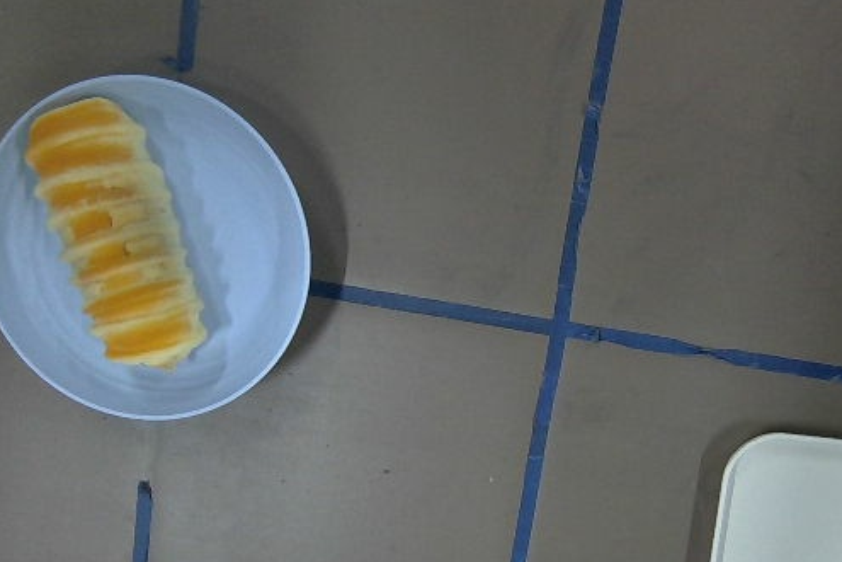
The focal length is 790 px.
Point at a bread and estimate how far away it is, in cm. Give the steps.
Location: (101, 188)
Opposite edges: (67, 105), (173, 366)
Size in the image = √((173 − 67)² + (366 − 105)²) = 282 px
Actual size ≈ 15.6 cm
Distance from the camera = focal length × actual size ÷ size in the image = 790 × 15.6 ÷ 282 = 43.7 cm
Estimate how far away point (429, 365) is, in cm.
49.8
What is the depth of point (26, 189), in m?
0.47
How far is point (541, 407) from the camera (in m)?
0.50
